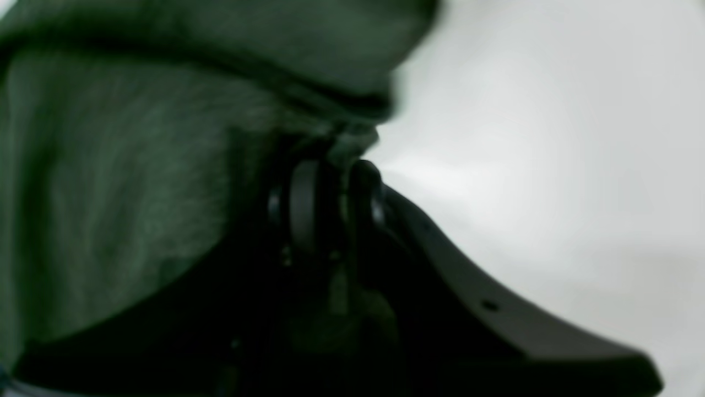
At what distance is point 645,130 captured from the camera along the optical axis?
101 mm

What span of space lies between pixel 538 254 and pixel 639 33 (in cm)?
8.0

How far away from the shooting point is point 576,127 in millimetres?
103

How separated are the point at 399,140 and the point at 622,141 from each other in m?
0.08

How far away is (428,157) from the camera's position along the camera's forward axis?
4.27 inches

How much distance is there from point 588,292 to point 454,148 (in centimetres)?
7.4

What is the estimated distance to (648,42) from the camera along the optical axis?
3.82 inches

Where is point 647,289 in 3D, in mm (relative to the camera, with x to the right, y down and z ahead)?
(109, 33, 109)

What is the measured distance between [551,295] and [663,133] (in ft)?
0.22

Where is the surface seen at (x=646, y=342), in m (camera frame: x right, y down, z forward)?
(0.112, 0.054, 0.112)

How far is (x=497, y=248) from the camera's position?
0.11 metres

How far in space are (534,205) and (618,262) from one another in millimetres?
38

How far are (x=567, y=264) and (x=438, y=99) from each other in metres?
0.08

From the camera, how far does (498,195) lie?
0.11 meters

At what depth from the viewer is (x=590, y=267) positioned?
0.11m

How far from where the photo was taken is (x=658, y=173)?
10.3 centimetres

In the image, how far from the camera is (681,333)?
0.363 feet

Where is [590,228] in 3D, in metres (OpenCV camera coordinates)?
(0.085, 0.011, 0.107)
